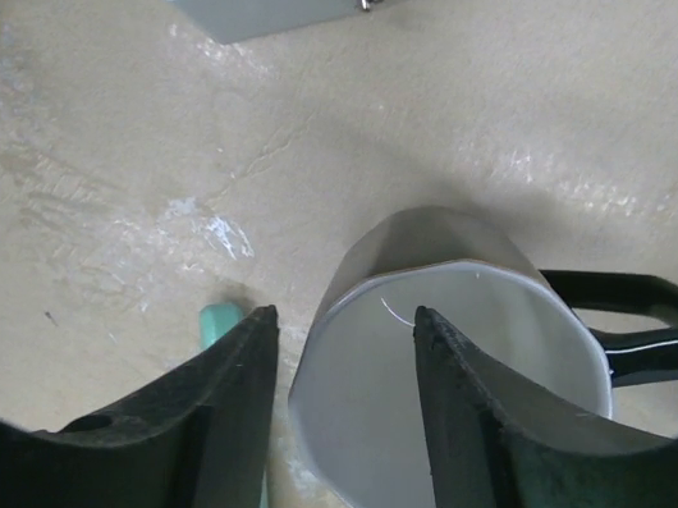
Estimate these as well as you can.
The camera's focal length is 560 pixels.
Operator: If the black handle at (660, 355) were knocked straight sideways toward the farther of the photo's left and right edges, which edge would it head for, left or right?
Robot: left
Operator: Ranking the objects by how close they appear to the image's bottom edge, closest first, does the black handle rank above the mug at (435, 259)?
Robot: yes
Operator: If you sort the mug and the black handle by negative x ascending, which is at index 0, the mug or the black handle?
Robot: the black handle
